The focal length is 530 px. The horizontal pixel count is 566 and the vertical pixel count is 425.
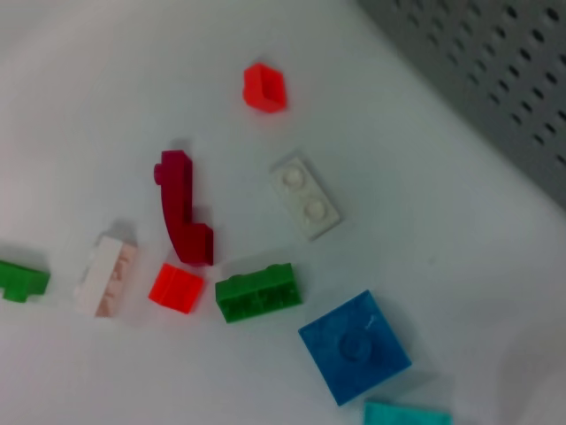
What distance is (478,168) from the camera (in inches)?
8.75

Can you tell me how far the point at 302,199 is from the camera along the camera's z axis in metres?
0.221

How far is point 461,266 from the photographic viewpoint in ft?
0.704

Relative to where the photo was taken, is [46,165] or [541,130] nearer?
[541,130]

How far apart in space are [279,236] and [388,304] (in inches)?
2.04

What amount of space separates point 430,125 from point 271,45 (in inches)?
3.13

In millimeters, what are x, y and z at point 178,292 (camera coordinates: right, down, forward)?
(-44, 30, 213)

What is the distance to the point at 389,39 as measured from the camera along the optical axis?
0.227 m

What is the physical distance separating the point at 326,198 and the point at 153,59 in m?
0.104

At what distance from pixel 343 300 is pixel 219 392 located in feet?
0.199

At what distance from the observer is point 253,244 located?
0.735 feet

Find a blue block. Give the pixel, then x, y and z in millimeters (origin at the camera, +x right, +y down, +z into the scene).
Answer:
(355, 348), at (26, 50, 203)

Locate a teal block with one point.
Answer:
[407,414]

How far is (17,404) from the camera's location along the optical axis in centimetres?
21.8

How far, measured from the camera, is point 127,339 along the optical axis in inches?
8.66

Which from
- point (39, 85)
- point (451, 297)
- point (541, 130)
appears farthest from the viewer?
point (39, 85)

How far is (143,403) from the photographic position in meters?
0.214

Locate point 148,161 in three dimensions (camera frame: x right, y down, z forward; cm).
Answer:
(-6.2, -2.4, 23.6)

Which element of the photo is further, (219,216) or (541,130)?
(219,216)
